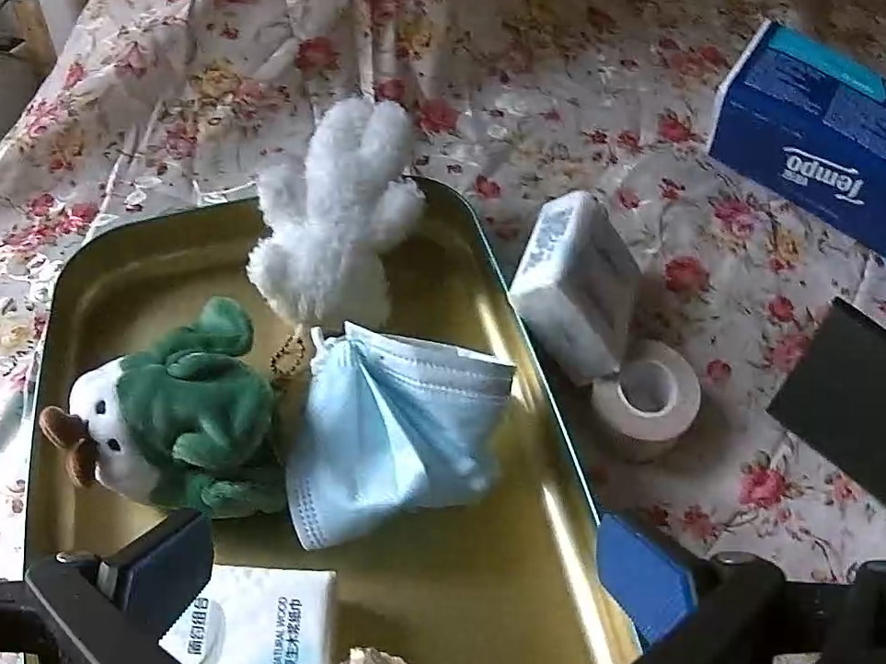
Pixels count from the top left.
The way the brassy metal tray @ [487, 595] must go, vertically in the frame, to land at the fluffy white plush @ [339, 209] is up.
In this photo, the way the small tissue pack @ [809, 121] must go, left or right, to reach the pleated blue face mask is left.
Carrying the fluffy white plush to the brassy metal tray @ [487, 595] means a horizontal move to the right in the frame.
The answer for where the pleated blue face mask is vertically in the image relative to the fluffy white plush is down.
